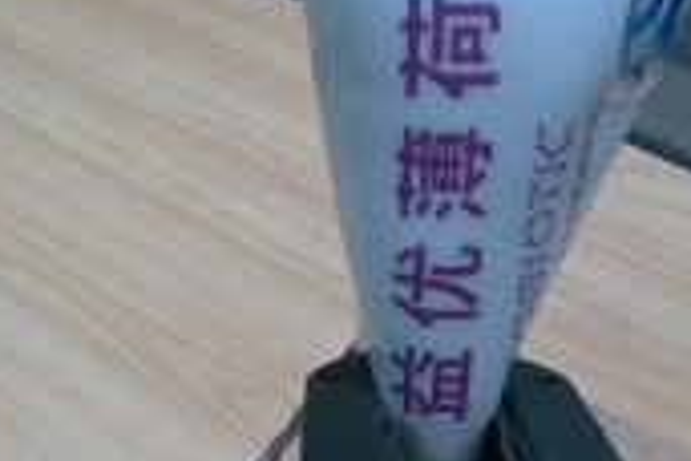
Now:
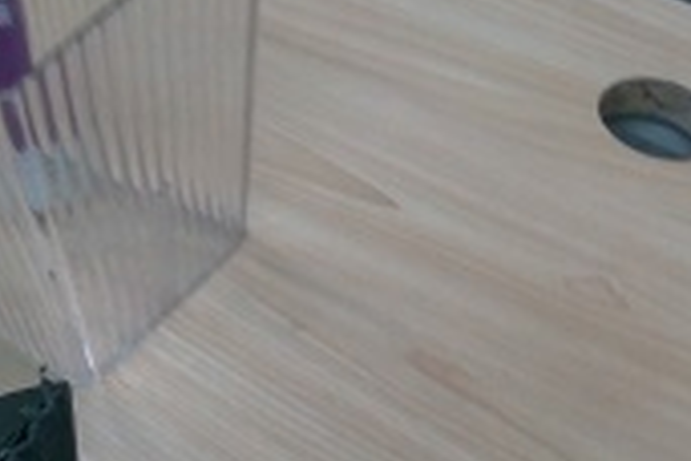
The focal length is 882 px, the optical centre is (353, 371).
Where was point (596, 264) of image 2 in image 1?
out of view
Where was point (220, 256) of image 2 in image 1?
out of view
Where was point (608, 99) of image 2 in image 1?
out of view
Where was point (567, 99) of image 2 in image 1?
out of view
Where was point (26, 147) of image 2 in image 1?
out of view
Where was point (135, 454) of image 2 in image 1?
out of view
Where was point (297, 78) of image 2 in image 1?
out of view
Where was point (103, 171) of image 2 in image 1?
out of view
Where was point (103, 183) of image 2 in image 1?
out of view
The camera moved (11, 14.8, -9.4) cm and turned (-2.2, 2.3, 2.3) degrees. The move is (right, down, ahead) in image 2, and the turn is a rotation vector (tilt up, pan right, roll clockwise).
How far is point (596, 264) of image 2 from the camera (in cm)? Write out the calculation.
Match in image 1: out of view, so can't triangulate
Depth by eye ≈ 29.7 cm
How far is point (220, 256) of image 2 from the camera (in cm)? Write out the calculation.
Match in image 1: out of view, so can't triangulate
Depth by eye ≈ 27.9 cm
